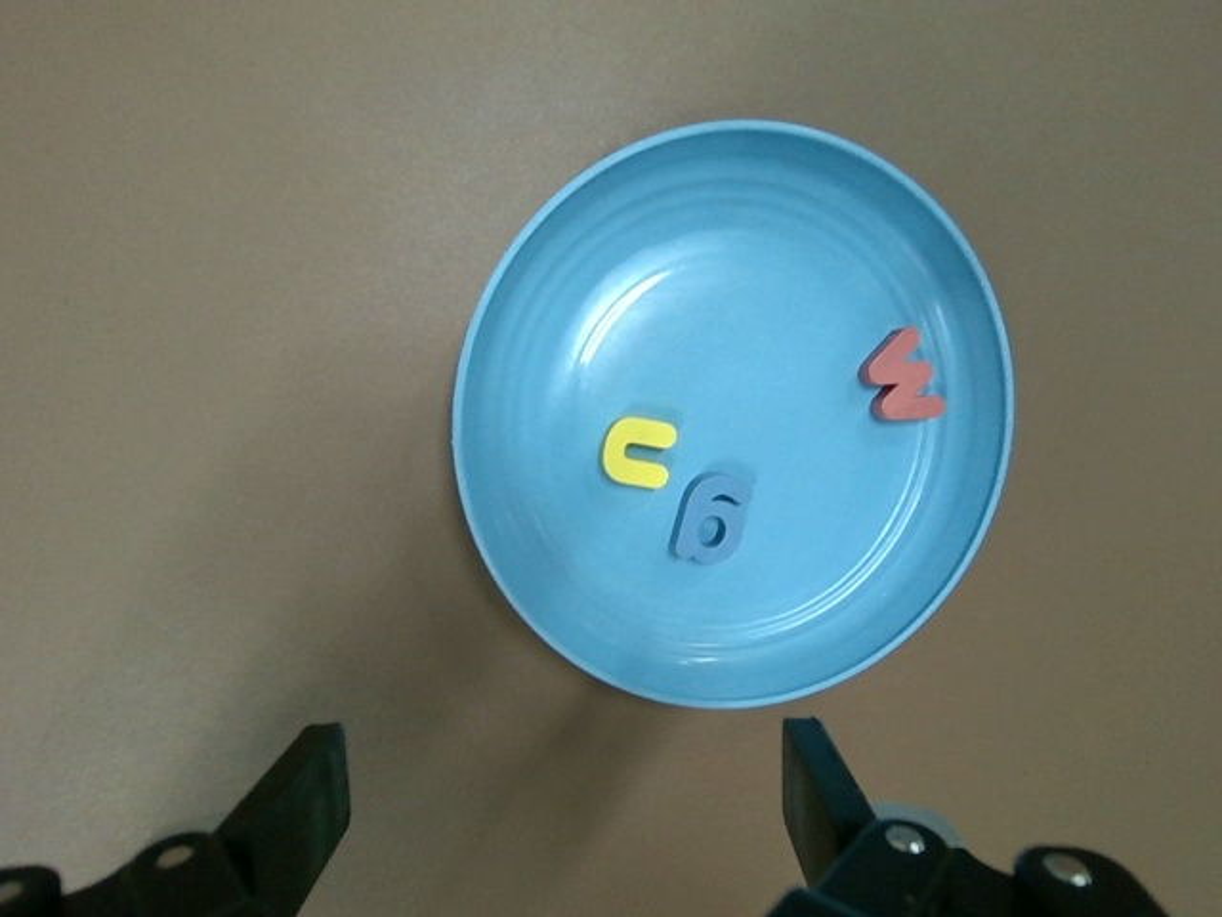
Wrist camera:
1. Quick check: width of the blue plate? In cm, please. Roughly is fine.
roughly 19 centimetres
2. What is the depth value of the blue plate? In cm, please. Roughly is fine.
roughly 26 centimetres
